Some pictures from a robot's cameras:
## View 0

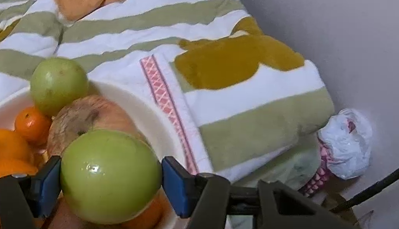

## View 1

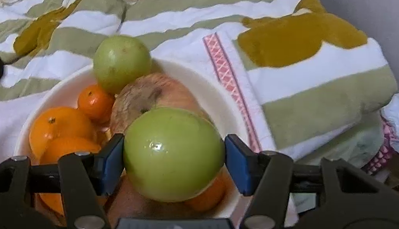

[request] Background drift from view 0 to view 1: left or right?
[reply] Right
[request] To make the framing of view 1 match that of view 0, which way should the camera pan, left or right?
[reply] Right
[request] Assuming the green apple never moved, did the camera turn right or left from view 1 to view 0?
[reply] Right
